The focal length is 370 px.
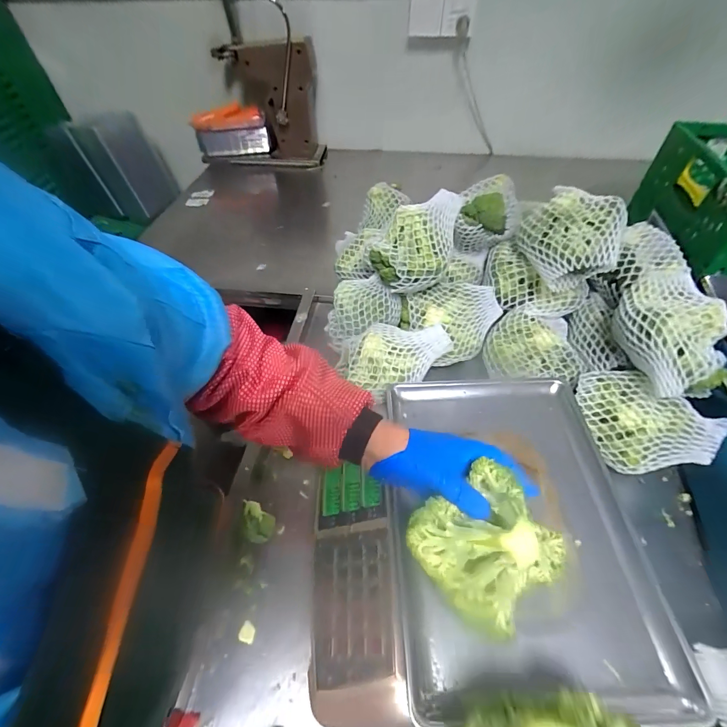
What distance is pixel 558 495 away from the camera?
415 mm

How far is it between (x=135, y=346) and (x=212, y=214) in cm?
117.2

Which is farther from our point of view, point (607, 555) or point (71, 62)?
point (71, 62)

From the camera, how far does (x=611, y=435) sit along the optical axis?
494 millimetres

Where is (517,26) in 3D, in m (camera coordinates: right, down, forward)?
(0.331, -0.727, 0.788)

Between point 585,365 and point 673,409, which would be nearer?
point 673,409

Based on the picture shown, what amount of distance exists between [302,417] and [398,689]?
263mm

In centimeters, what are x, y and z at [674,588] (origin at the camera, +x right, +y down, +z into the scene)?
(39.2, 28.4, 46.1)

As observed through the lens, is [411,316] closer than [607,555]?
No

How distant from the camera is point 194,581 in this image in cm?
44.5

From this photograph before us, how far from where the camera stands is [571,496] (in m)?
0.408

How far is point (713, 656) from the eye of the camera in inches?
13.42

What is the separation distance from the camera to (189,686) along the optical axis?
391 mm

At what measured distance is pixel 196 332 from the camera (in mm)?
314

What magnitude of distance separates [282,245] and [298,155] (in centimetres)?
29.6

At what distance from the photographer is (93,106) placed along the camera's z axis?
48.93 inches

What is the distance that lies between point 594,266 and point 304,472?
0.508 m

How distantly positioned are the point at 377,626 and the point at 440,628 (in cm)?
6.8

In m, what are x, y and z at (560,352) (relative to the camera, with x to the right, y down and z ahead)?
(0.297, -0.017, 0.549)

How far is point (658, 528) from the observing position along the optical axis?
0.497 metres

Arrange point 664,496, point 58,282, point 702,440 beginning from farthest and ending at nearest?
point 664,496
point 702,440
point 58,282

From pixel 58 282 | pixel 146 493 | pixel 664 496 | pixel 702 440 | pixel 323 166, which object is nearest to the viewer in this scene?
pixel 58 282

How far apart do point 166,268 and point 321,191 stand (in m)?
0.938
